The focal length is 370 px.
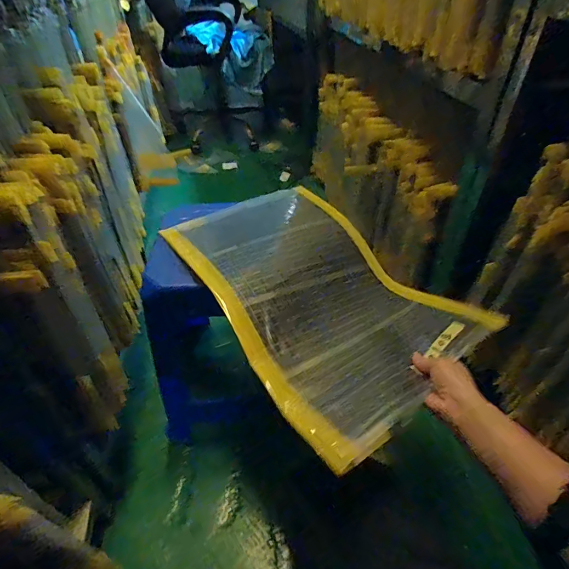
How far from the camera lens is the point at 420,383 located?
0.519 metres

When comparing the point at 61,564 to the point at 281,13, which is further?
the point at 281,13

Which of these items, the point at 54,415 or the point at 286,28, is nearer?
the point at 54,415

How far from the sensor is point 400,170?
0.947m

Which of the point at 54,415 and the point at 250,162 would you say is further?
the point at 250,162

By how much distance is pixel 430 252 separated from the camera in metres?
0.898

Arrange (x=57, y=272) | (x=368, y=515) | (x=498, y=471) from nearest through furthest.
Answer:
(x=498, y=471) → (x=57, y=272) → (x=368, y=515)

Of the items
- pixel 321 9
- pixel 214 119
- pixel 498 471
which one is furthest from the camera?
pixel 214 119

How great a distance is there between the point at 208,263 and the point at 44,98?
42.5 cm

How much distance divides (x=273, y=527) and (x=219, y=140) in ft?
6.859

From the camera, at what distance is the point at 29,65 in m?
0.658

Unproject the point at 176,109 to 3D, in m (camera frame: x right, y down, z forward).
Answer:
(-0.670, -1.085, 2.306)

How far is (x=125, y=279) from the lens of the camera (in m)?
0.833

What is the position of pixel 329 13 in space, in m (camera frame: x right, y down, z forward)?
(0.160, -0.955, 1.314)

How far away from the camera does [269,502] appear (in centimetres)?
76.8

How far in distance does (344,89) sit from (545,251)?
3.149 ft

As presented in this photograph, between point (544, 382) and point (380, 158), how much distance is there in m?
0.660

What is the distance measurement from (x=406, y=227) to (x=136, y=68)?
122.4 centimetres

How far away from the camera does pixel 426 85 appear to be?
0.793 metres

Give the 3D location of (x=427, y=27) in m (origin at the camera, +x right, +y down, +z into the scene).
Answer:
(0.279, -0.501, 0.725)

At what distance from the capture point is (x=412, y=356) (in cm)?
54.1

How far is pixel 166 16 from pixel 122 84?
1.053m

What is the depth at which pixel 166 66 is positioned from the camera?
214.2 centimetres
